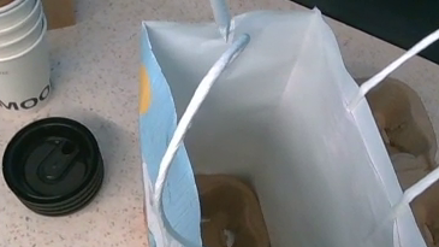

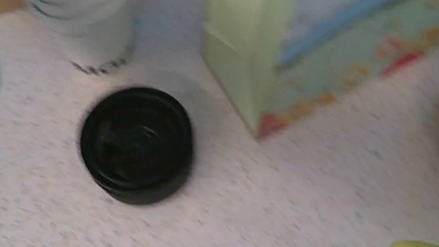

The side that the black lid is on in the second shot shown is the left.
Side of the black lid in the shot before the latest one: left.
